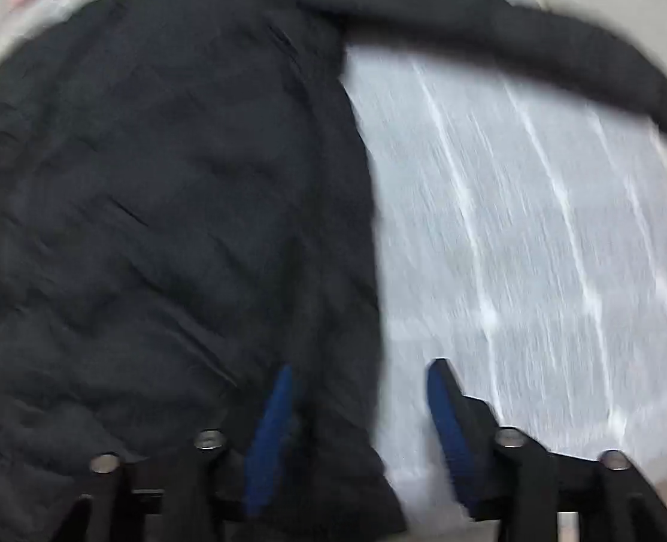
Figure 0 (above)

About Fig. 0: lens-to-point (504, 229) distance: 0.20 m
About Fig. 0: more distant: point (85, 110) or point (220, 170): point (85, 110)
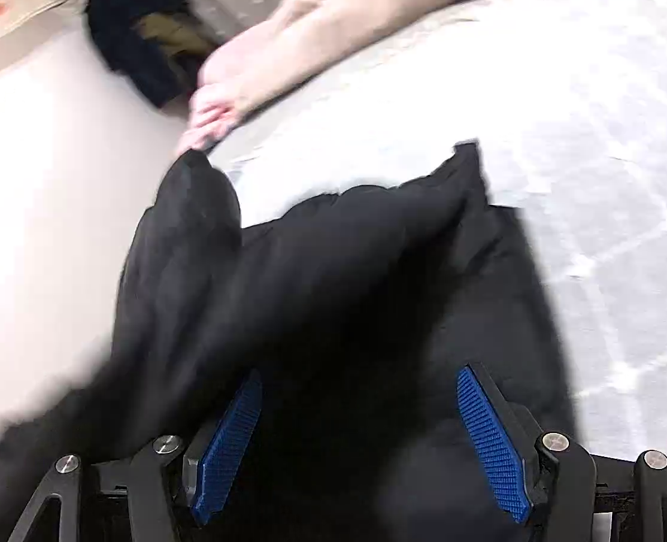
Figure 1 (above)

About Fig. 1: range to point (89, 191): 1.37 m
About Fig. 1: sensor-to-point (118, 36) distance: 1.48 m
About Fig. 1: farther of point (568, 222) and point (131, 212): point (131, 212)
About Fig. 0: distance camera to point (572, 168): 0.21 m
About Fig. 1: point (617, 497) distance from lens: 0.05 m
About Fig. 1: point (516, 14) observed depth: 0.35 m
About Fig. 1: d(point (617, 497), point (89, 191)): 1.82 m
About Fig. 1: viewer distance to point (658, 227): 0.14 m
